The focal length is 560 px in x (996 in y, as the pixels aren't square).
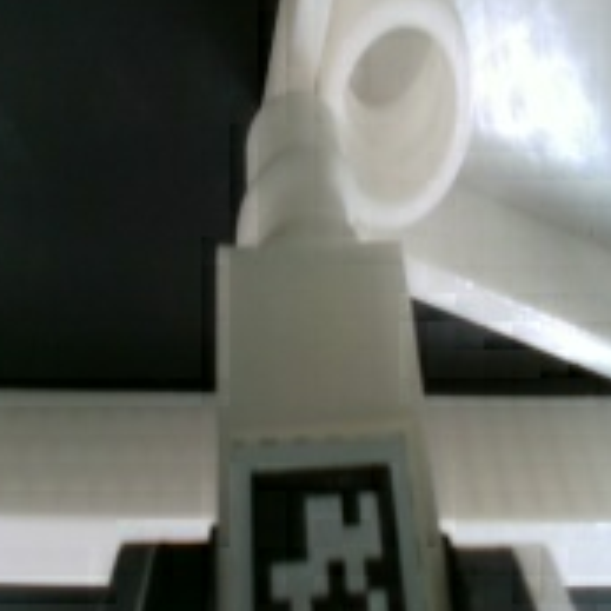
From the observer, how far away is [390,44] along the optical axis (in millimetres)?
141

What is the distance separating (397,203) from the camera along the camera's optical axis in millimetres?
129

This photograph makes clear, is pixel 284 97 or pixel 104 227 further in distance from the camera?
pixel 104 227

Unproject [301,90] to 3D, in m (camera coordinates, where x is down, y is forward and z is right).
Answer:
(-0.024, 0.110, -0.001)

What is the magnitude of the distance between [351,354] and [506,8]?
0.293 ft

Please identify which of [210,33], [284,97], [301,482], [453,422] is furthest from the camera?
[453,422]

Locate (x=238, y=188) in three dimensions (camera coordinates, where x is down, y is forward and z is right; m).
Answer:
(-0.019, 0.163, -0.020)

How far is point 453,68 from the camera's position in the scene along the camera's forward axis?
0.117m

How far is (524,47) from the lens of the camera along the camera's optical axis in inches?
5.70

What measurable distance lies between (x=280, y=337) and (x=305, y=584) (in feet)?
0.063

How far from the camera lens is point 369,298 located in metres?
0.080

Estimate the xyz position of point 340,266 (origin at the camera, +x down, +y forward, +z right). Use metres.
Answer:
(-0.003, 0.081, 0.005)

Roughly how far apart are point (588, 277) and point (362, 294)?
4.23 inches

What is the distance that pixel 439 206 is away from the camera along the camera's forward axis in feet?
0.497

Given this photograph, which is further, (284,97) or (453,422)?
(453,422)

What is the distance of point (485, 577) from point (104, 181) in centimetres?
12.6

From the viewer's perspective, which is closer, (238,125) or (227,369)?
(227,369)

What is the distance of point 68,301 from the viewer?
0.582 ft

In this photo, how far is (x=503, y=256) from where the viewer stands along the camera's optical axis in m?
0.150

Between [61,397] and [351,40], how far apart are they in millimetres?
130

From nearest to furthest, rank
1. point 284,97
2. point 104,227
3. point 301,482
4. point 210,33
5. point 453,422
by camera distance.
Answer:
point 301,482
point 284,97
point 210,33
point 104,227
point 453,422

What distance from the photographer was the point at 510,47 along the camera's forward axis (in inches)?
5.70

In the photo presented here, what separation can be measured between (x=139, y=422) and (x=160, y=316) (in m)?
0.023
